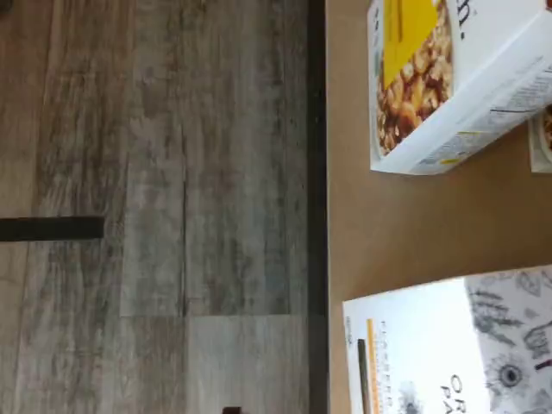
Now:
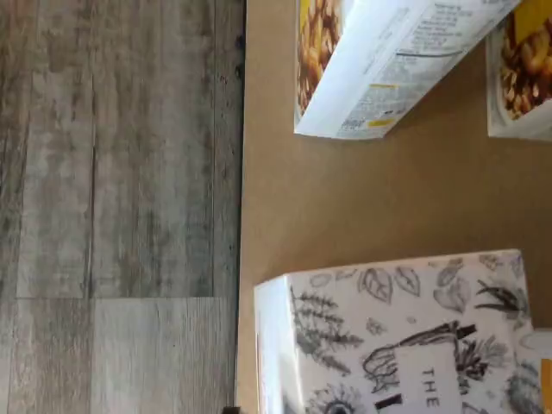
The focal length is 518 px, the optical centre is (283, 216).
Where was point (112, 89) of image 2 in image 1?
[198, 132]
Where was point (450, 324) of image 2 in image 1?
out of view
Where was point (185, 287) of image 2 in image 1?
[265, 306]
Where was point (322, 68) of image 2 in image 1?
[420, 119]
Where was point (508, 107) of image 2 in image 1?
[550, 147]
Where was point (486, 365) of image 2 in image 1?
out of view
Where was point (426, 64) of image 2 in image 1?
[510, 117]
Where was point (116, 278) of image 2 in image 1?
[205, 298]
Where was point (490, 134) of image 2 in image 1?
[533, 171]
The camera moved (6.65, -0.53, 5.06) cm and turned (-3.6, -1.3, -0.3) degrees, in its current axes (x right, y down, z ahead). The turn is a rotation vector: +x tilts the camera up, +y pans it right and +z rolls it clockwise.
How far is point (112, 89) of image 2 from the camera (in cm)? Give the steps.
Same point in image 1: (198, 132)
Lens distortion: small
With the camera's turn undone = (198, 132) rotated by (3.6, 1.3, 0.3) degrees = (210, 98)
Disparity in x = 210 - 112 = 98 px
Pixels from centre = 210 - 283 = -73 px
Depth = (focal length * move right - pixels from centre * move ahead) / disparity = (518 * 6.65 - (-73) * 5.06) / 98 = (3444.7 - (-369.38)) / 98 = 3814.08 / 98 = 38.9 cm
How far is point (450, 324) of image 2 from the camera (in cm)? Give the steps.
Same point in image 1: out of view, so can't triangulate
Depth by eye ~ 13.1 cm
